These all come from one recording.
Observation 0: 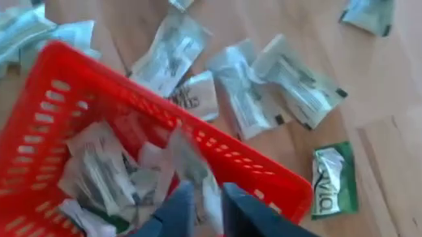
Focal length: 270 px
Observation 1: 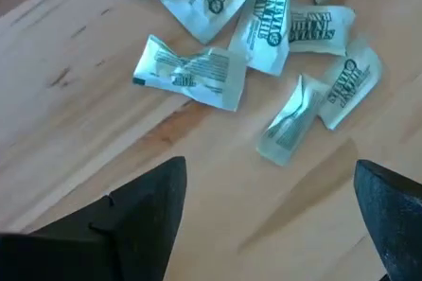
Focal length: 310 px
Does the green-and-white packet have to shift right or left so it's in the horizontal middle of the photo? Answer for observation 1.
left
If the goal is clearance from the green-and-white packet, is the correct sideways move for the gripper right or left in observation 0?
left
